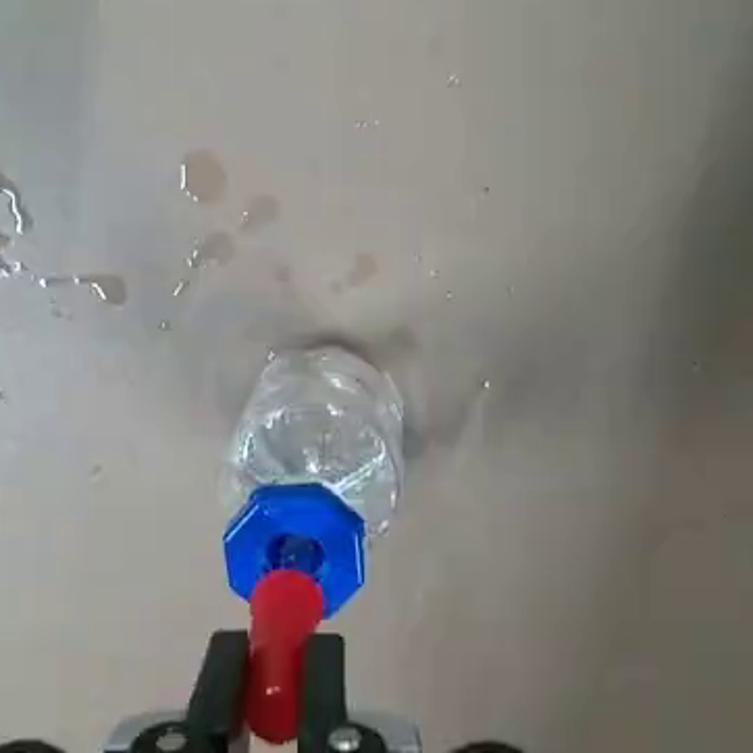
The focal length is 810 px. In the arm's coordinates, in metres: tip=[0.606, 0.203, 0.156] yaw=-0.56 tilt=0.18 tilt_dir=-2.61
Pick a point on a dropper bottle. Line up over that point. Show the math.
Dropper bottle: at (317, 433)
Going straight down, the gripper lands at: (302, 579)
Error right in the picture ≈ -0.001 m
Error up in the picture ≈ 0.017 m
Picture right, in the arm's axes = (cos(yaw), sin(yaw)) = (cos(-0.56), sin(-0.56)) = (0.847, -0.531)
Picture up, in the arm's axes = (-sin(yaw), cos(yaw)) = (0.531, 0.847)
Move = error right × picture right + error up × picture up = -0.001 × (0.847, -0.531) + 0.017 × (0.531, 0.847) = (0.008, 0.015) m
Goal = tip + move = (0.606, 0.203) + (0.008, 0.015) = (0.614, 0.218) m
Distance to move = √(0.008² + 0.015²) = 0.017 m
Lined up before moving (within 0.02 m)? 0.017 < 0.02, so yes
